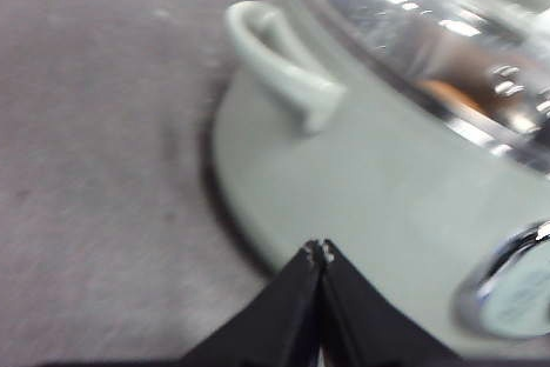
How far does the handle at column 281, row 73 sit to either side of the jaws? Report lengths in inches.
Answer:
left by 0.6in
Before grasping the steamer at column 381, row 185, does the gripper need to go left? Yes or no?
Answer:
no
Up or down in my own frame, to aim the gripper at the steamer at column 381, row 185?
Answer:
down
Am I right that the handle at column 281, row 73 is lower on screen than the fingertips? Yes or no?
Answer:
no
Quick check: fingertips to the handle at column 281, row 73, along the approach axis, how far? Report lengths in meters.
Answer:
0.102m
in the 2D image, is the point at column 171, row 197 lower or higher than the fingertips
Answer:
higher
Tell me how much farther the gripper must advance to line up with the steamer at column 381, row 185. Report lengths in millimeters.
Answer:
94mm
